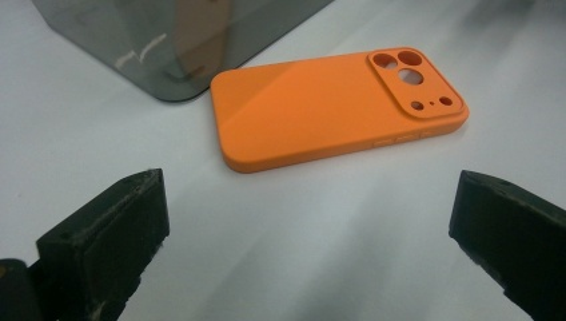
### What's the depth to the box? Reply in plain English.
158 millimeters, roughly.

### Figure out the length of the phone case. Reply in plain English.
My estimate is 150 millimeters.

